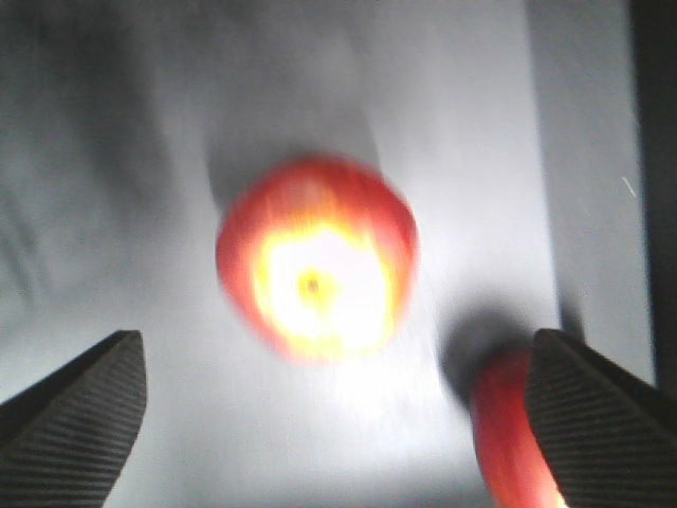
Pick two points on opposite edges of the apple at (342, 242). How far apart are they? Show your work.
Physical size ≈ 6.5 cm
Endpoints: (252, 324), (395, 195)
Size in the image = √((395 - 252)² + (324 - 195)²) = 193 px
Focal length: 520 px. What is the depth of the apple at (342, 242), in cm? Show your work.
Depth = focal length × physical size / size in the image = 520 × 6.5 / 193 = 17.5 cm
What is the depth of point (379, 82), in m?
0.238
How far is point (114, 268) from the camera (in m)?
0.253
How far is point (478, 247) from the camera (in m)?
0.258
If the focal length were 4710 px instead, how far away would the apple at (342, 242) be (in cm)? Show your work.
Depth = focal length × physical size / size in the image = 4710 × 6.5 / 193 = 158.6 cm
